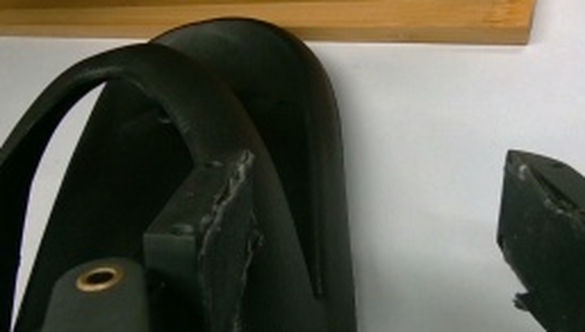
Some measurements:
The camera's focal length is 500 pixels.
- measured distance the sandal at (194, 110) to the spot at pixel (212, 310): 6.8 centimetres
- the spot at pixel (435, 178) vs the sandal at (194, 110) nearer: The sandal at (194, 110)
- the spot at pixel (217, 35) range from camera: 23.7 centimetres
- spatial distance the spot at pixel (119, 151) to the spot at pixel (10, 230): 5.7 centimetres
